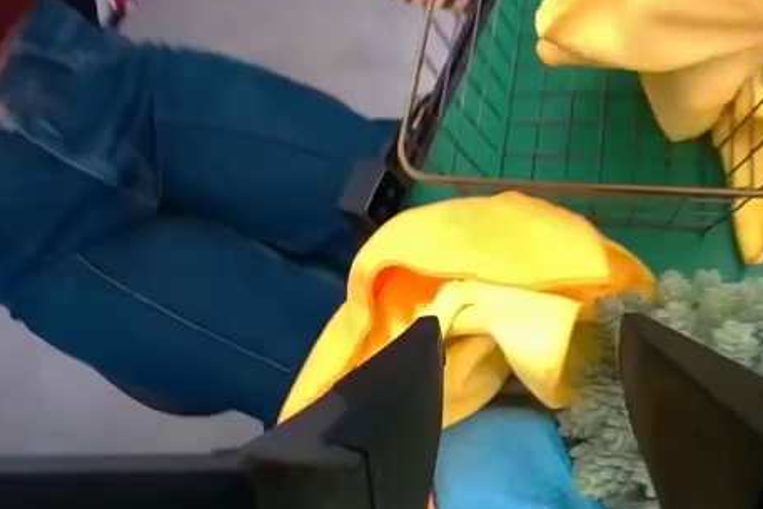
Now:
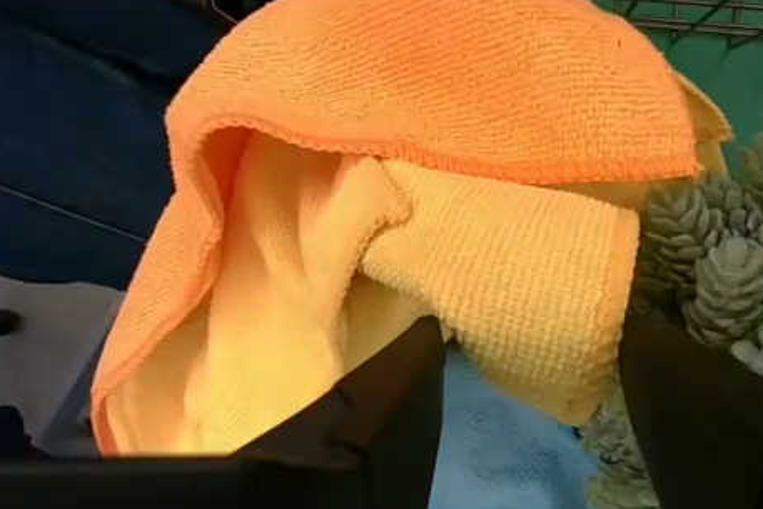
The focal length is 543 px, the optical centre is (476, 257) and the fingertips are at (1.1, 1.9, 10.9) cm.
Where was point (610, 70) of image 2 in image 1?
[566, 238]
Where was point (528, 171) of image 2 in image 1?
[530, 284]
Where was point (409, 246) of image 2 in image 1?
[476, 315]
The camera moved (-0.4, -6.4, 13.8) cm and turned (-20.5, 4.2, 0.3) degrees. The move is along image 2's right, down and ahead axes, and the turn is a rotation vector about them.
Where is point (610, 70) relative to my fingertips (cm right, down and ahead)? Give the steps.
Match in image 1: (566, 238)
Lens distortion: small
Corrected for the turn = (566, 238) rotated by (20.5, -4.2, -0.3) degrees = (530, 33)
Shift in x = 530 − 610 = -80 px
Pixels from centre = 530 − 476 = 54 px
Depth = (focal length × move right − pixels from centre × move ahead) ÷ shift = (543 × (-0.4) − 54 × 13.8) ÷ (-80) = (-217.2 − 745.2) ÷ (-80) = -962.4 ÷ (-80) = 12.0 cm
Right of the camera = (x − centre x) × depth ÷ focal length = (610 − 476) × 12.0 ÷ 543 = 3.0 cm
Down from the camera = (y − centre y) × depth ÷ focal length = (70 − 257) × 12.0 ÷ 543 = -4.1 cm
Offset = (right, down, depth) − fingertips = (3.0, -4.1, 12.0) − (1.1, 1.9, 10.9) = (1.9, -6.0, 1.1) cm
Would the fingertips close on that exact spot? no
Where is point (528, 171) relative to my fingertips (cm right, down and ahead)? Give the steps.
Match in image 1: (530, 284)
Lens distortion: small
Corrected for the turn = (530, 284) rotated by (20.5, -4.2, -0.3) degrees = (491, 84)
Shift in y = 84 − 171 = -87 px
Pixels from centre = 84 − 257 = -173 px
Depth = (focal length × move down − pixels from centre × move ahead) ÷ shift = (543 × (-6.4) − (-173) × 13.8) ÷ (-87) = (-3475.2 − (-2387.4)) ÷ (-87) = -1087.8 ÷ (-87) = 12.5 cm
Right of the camera = (x − centre x) × depth ÷ focal length = (528 − 476) × 12.5 ÷ 543 = 1.2 cm
Down from the camera = (y − centre y) × depth ÷ focal length = (171 − 257) × 12.5 ÷ 543 = -2.0 cm
Offset = (right, down, depth) − fingertips = (1.2, -2.0, 12.5) − (1.1, 1.9, 10.9) = (0.1, -3.9, 1.6) cm
Would the fingertips close on that exact spot? no
